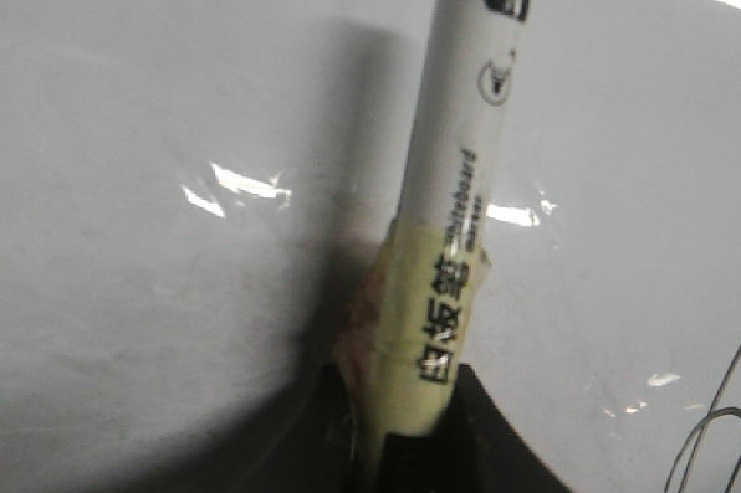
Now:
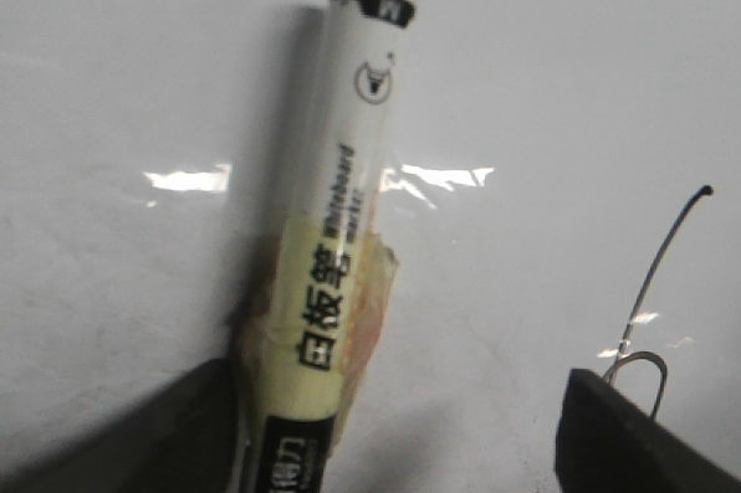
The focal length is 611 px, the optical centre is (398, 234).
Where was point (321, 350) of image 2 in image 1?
moved
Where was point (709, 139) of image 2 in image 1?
out of view
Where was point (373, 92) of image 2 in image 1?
moved
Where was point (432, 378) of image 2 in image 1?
[545, 403]
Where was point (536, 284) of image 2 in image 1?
[648, 326]
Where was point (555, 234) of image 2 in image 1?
[671, 278]
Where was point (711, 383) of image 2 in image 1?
out of view
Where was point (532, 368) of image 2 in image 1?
[634, 407]
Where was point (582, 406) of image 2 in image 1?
on the gripper
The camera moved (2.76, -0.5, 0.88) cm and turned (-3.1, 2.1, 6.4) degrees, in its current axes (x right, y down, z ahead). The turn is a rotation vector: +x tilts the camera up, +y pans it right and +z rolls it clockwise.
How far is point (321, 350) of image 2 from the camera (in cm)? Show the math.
In image 1: it moved, so can't triangulate
Depth: about 10.1 cm
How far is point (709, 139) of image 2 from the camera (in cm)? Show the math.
In image 1: out of view, so can't triangulate
Depth: about 19.1 cm
